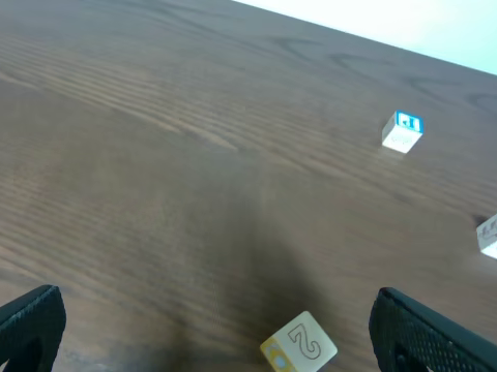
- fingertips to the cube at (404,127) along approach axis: 27.6 cm.
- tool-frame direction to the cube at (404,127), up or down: Down.
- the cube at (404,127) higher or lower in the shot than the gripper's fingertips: Higher.
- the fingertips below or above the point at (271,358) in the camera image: Above.
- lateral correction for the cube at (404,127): Right.
